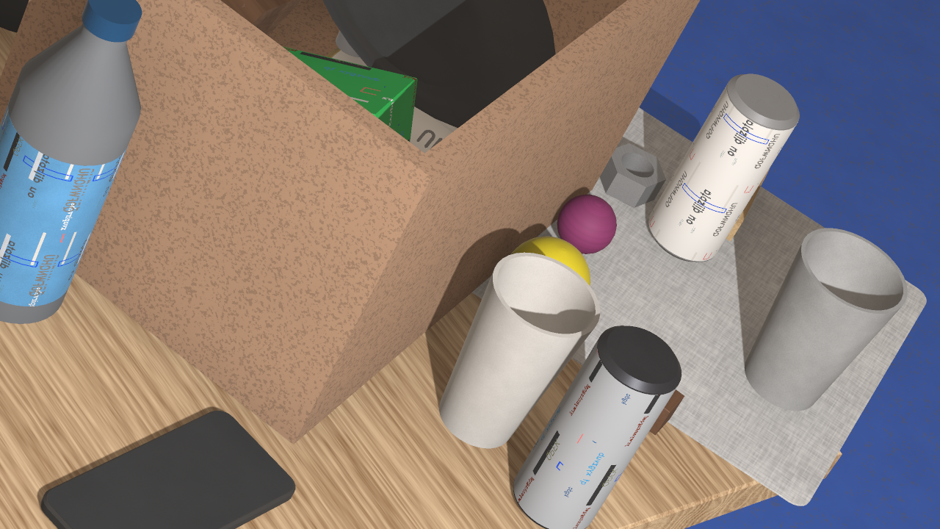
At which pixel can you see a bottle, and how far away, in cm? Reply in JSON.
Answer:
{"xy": [63, 156], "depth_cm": 151.8}

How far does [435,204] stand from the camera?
1.534 metres

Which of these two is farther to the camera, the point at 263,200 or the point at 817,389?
the point at 817,389

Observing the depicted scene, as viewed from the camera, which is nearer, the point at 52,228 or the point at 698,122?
the point at 52,228

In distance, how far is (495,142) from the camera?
1.561 meters

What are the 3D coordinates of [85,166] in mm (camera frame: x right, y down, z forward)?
(-212, -54, 1526)

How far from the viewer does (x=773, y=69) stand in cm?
334.4

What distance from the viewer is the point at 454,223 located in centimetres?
160.5

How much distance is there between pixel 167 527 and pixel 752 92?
530 millimetres

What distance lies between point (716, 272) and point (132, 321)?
0.450m

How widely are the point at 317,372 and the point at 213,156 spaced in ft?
0.454

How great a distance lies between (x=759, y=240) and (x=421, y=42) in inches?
13.53

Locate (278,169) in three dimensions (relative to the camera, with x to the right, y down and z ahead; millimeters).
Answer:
(-106, -53, 1536)

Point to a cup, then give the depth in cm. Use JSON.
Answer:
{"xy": [823, 317], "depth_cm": 175.7}

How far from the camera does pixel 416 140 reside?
1.792 m

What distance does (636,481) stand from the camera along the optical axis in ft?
5.626

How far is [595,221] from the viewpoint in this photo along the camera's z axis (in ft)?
5.992

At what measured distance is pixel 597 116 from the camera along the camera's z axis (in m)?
1.760

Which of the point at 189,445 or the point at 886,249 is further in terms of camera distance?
the point at 886,249
